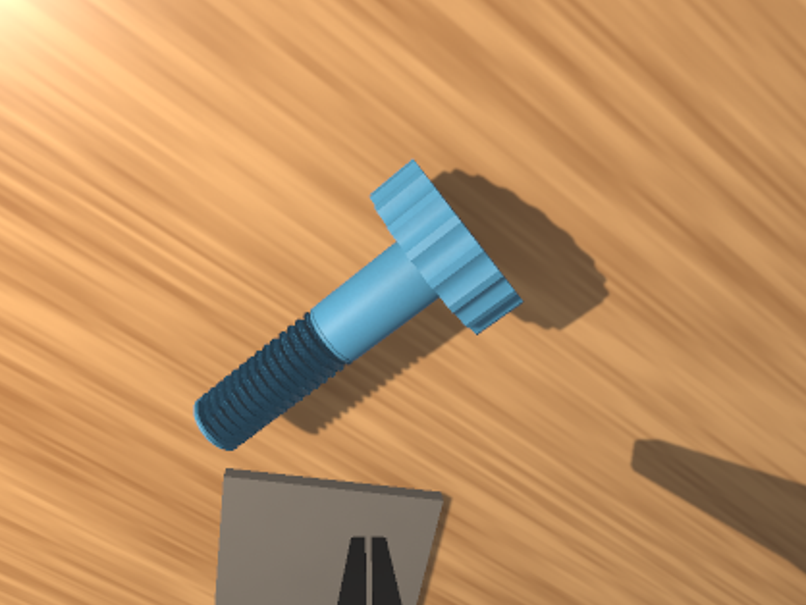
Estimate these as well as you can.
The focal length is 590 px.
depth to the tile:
23 cm
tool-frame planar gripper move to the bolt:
Left: 0 cm and up: 2 cm
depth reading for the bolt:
16 cm
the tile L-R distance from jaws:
Left: 2 cm
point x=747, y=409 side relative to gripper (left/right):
Right
